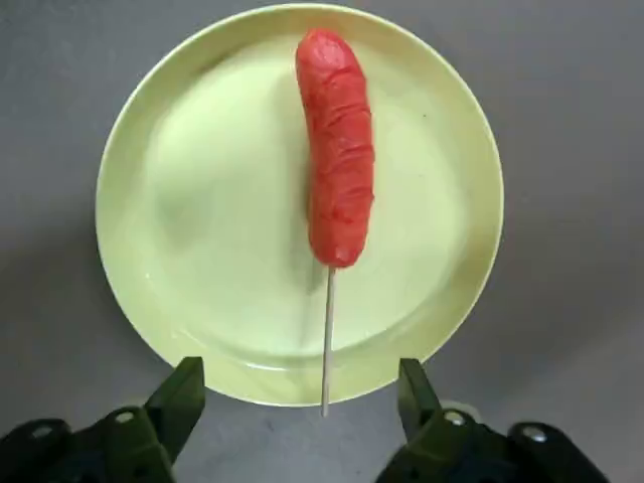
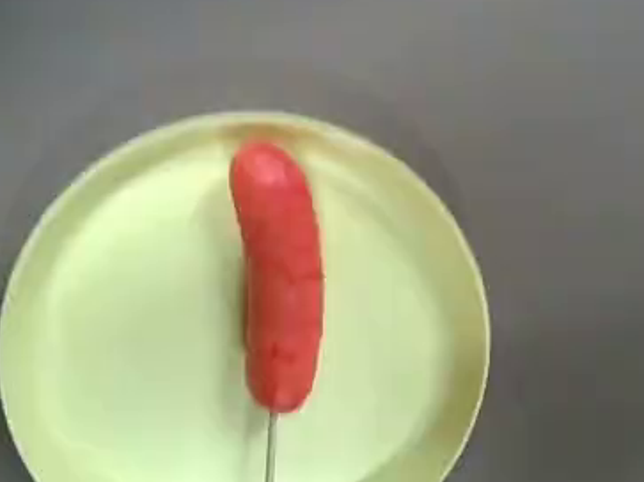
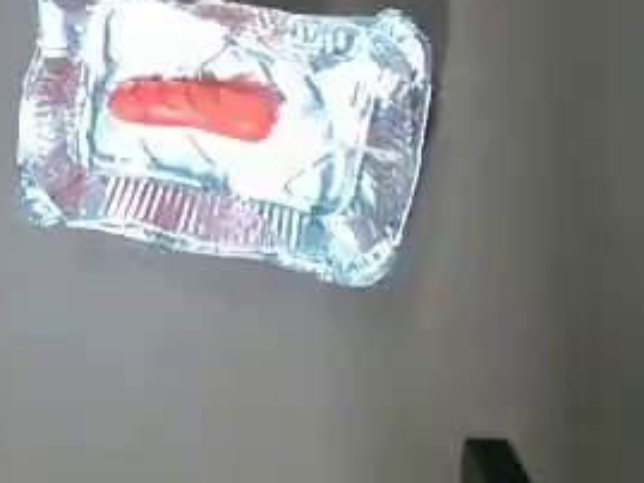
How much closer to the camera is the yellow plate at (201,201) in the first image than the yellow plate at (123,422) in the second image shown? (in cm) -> 9.2 cm
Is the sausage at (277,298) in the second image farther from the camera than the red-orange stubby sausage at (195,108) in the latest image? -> no
